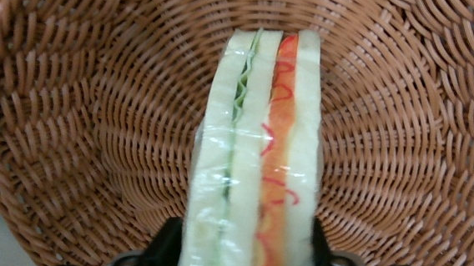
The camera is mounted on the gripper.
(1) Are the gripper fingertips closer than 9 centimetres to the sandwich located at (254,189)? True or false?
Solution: true
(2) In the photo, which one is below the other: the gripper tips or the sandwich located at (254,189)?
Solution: the gripper tips
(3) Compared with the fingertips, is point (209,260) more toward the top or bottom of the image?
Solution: bottom
